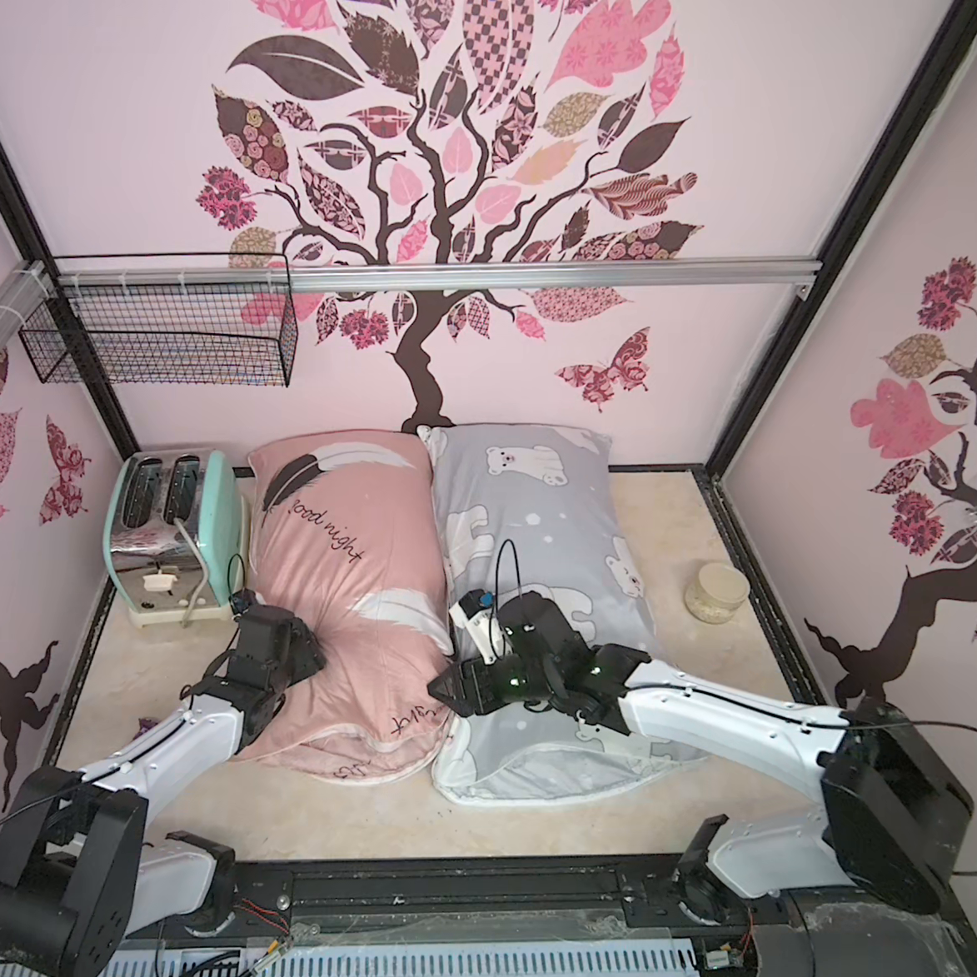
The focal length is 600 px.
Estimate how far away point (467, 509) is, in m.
0.986
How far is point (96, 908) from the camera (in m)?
0.410
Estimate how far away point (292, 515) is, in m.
0.980
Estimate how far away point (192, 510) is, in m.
0.926
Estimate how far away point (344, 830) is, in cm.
81.0
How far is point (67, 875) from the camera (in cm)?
43.9
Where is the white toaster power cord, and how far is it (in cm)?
(198, 592), 94.0 cm
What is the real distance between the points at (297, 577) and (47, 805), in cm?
51.3
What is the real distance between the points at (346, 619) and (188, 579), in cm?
25.8
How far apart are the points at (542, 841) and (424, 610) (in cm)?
34.1
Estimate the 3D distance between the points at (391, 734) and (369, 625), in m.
0.149
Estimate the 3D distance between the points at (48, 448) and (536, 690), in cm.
83.1
